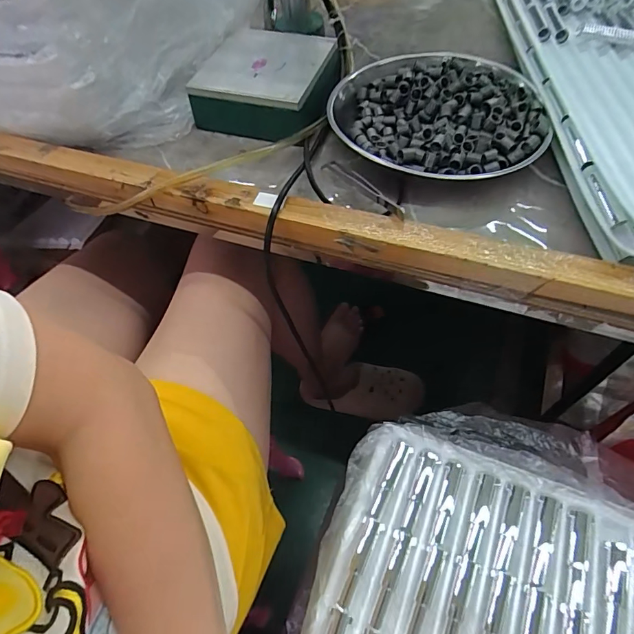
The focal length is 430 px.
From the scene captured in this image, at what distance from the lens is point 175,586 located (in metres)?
0.252

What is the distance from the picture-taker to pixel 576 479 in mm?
436

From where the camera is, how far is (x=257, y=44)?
18.34 inches

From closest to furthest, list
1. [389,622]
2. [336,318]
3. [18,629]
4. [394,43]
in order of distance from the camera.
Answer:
[18,629]
[389,622]
[394,43]
[336,318]

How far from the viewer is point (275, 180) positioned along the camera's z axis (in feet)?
1.464

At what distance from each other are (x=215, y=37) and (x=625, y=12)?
1.467ft

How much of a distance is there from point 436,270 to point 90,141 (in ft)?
1.235

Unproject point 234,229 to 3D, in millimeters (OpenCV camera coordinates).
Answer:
(-76, -81, 398)

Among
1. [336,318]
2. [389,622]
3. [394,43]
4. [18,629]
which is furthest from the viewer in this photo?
[336,318]

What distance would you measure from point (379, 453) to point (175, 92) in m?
0.453

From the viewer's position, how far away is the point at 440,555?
402mm

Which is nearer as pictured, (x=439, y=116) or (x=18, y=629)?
(x=18, y=629)

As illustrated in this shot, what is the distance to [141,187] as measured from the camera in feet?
1.311

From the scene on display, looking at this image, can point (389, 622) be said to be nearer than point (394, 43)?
Yes

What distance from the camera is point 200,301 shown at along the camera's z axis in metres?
0.454

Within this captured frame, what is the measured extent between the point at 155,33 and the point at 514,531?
614mm

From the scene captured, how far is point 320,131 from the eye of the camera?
441 millimetres

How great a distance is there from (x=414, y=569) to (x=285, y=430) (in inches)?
22.55

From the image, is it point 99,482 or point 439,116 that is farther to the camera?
point 439,116

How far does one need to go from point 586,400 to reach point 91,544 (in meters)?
0.520

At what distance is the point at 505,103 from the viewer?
1.340 ft

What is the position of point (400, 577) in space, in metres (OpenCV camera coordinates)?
(0.077, 0.239, 0.395)

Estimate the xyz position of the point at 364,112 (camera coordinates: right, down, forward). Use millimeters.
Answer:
(49, -211, 445)
